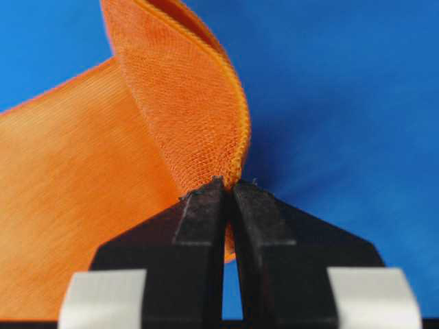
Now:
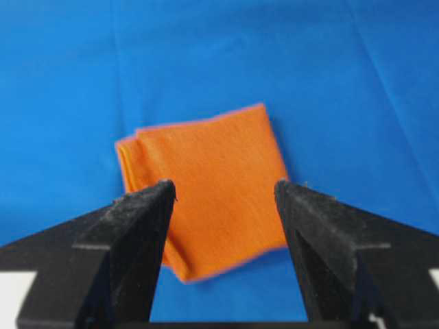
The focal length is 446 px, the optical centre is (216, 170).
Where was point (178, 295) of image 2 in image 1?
out of view
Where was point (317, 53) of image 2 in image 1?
out of view
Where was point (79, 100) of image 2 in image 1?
out of view
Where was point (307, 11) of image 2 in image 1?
out of view
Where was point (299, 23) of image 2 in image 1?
out of view
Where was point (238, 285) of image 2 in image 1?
out of view
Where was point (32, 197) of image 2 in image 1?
out of view
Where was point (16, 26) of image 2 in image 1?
out of view
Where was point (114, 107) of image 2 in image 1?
out of view
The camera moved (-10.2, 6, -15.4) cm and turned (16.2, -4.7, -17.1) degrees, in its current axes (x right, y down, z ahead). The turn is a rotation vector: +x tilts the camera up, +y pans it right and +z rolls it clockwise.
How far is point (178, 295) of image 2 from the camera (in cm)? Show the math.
In image 1: out of view, so can't triangulate
Depth ≈ 36.2 cm
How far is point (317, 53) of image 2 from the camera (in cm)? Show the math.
In image 1: out of view, so can't triangulate
Depth ≈ 47.5 cm
